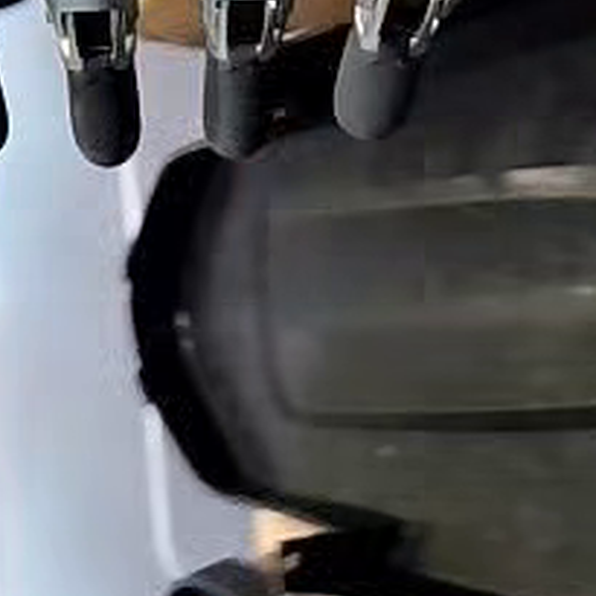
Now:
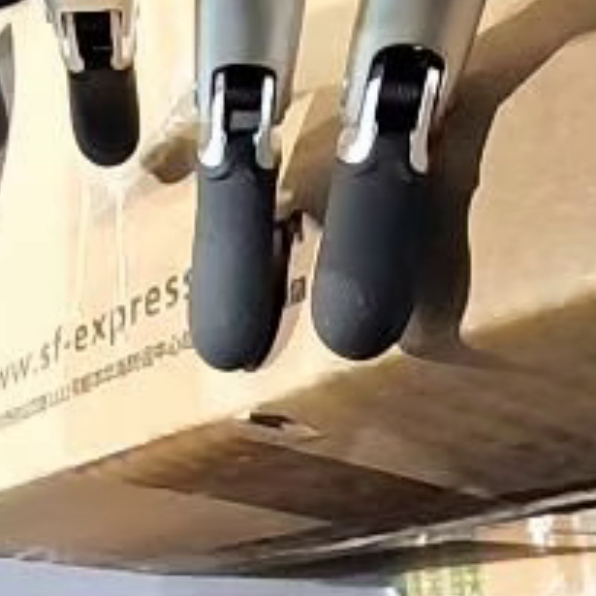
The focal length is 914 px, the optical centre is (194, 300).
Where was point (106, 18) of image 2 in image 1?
on the gripper
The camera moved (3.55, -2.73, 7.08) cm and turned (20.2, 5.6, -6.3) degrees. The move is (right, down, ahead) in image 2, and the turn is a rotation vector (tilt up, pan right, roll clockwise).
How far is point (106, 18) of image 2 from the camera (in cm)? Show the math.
In image 1: it moves with the camera, so can't triangulate
Estimated depth ≈ 13.9 cm
